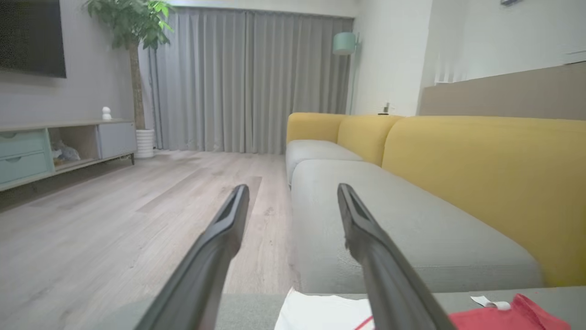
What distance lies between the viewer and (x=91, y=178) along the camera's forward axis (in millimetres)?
1918

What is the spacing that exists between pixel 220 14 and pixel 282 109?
1.557 m

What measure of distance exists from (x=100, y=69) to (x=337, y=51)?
272.7 centimetres

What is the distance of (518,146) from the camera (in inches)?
25.20

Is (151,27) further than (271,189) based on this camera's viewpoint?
Yes

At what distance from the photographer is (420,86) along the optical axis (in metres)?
1.624

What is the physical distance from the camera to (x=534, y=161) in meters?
0.586

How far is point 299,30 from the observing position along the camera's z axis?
322.3cm

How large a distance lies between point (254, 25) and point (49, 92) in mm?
2508

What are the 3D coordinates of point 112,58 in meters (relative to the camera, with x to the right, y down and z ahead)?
(-2.026, -1.310, 2.431)

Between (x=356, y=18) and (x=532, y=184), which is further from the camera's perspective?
(x=356, y=18)

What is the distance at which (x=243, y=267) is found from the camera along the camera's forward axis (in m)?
0.943

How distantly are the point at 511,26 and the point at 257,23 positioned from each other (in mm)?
2944

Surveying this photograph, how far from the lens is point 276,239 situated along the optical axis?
3.812 feet

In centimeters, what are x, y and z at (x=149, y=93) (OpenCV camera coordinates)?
(-208.7, -119.5, 323.0)

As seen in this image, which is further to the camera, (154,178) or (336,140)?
(336,140)

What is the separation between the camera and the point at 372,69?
8.322 feet

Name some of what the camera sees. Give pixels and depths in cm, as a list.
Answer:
- potted plant [133, 27]: 237.5 cm
- white sleeve [320, 312]: 31.5 cm
- TV cabinet [46, 151]: 144.1 cm
